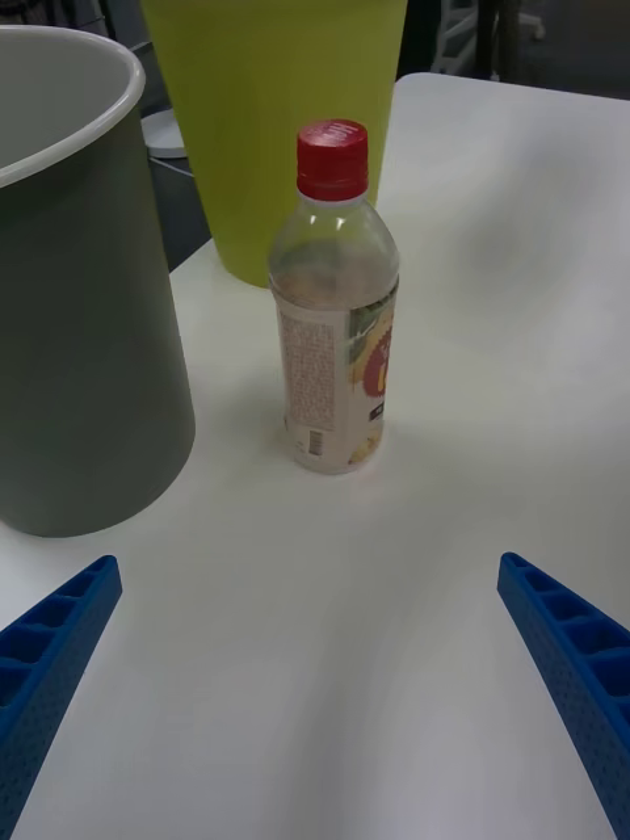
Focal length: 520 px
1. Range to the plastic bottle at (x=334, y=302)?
roughly 0.247 metres
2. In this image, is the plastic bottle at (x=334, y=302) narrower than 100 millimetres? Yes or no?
yes
